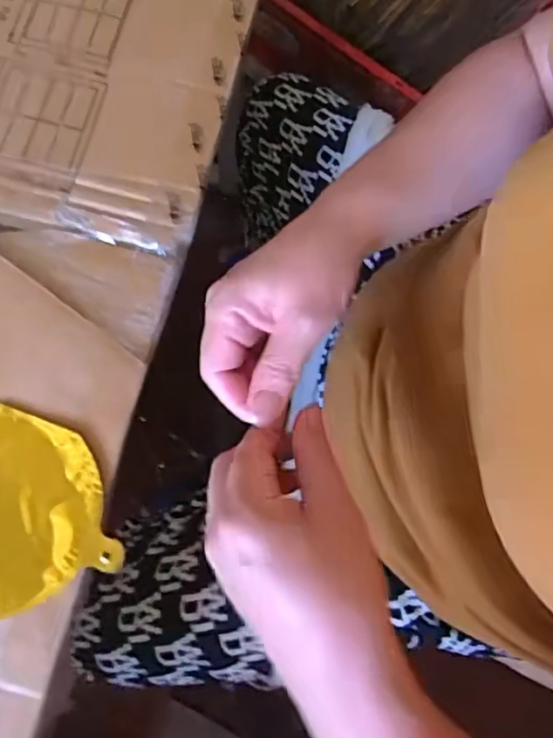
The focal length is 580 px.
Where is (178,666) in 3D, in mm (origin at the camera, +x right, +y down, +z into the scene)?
(-87, 249, 534)

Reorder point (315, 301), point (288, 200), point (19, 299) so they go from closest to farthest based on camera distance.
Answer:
point (315, 301)
point (19, 299)
point (288, 200)

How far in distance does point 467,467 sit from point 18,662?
0.869 feet

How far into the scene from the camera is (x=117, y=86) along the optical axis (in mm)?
359

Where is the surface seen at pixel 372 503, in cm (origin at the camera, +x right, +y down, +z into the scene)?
(6.4, 8.8, 42.2)

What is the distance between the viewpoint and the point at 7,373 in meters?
0.326

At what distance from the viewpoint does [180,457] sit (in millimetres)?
1117

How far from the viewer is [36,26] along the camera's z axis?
357mm

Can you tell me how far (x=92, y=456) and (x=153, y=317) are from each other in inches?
3.37

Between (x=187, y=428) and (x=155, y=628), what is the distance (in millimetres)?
610

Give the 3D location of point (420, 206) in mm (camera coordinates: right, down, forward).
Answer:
(80, -93, 324)

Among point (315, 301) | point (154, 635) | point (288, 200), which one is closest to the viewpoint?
point (315, 301)

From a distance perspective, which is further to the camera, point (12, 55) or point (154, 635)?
point (154, 635)

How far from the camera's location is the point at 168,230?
0.354 meters

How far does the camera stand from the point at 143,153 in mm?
357

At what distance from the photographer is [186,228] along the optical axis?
35.5 cm

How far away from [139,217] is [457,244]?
0.205 metres

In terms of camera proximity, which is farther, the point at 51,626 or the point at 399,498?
the point at 399,498

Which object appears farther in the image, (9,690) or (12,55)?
(12,55)

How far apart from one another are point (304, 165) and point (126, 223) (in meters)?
0.298

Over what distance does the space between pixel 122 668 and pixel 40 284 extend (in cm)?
37.2

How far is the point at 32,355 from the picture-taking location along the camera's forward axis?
1.078ft

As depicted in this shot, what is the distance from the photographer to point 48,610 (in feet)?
1.042
